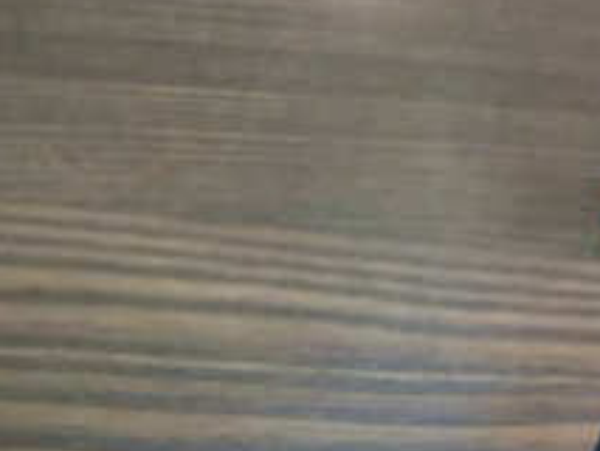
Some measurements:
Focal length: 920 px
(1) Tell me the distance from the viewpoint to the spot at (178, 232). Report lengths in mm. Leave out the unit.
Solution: 219
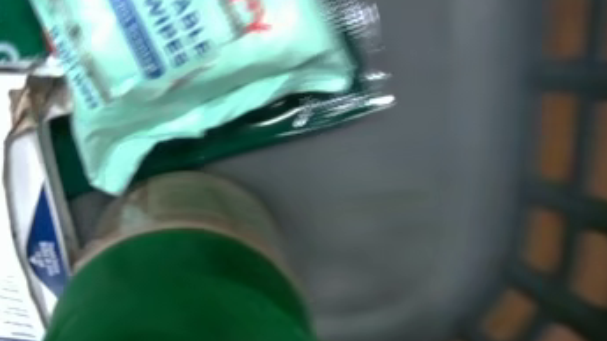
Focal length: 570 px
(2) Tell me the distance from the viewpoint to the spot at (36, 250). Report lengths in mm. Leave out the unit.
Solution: 160
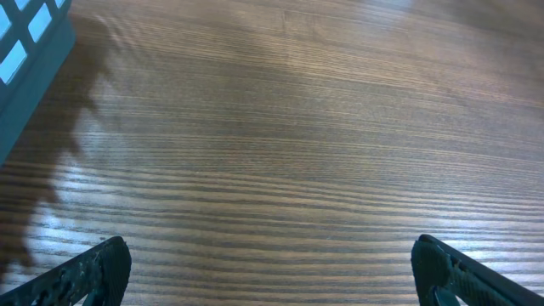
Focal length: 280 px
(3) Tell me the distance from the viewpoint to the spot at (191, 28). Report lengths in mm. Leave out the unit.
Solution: 282
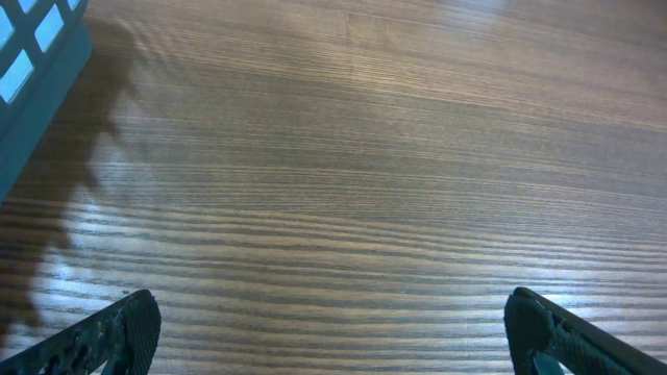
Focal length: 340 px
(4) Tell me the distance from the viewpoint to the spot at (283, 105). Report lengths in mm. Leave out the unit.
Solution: 256
